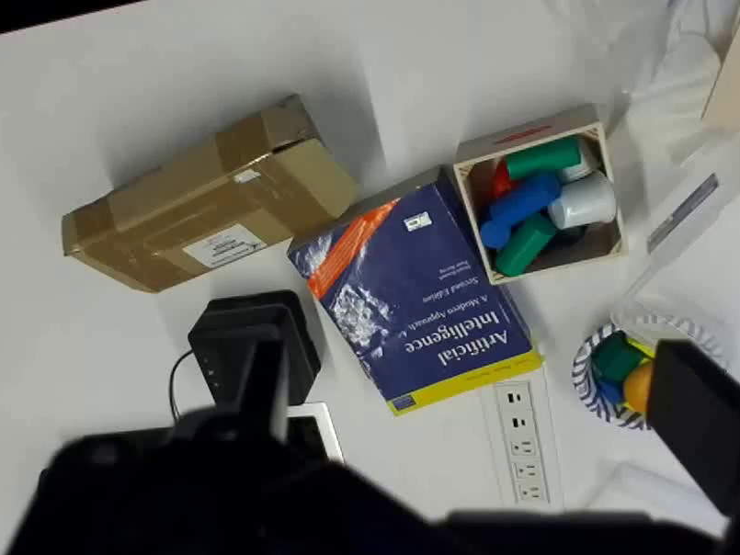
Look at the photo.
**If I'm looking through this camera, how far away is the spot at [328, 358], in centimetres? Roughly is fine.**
The camera is 82 centimetres from the spot at [328, 358].

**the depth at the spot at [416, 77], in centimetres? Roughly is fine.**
The depth is 66 centimetres.

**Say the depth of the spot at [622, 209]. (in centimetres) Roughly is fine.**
Somewhere near 67 centimetres.

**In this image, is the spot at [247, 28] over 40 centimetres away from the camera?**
Yes

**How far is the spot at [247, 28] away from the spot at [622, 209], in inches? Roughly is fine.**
Approximately 16 inches.

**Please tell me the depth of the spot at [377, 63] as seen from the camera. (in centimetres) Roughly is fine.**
About 65 centimetres from the camera.

